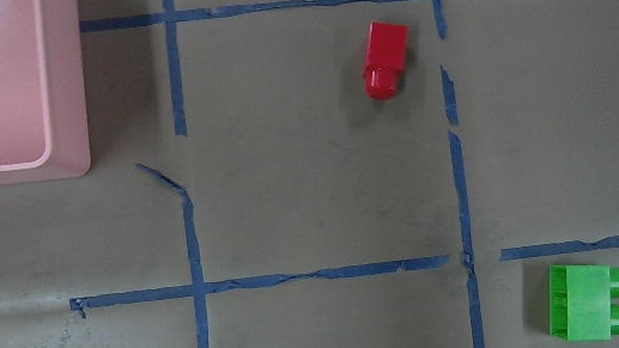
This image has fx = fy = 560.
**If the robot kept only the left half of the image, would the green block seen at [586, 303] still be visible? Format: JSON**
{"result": "no"}

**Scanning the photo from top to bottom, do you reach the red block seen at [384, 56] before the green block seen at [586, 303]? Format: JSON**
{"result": "yes"}

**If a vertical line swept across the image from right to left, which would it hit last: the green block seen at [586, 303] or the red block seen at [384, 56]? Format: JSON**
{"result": "the red block"}

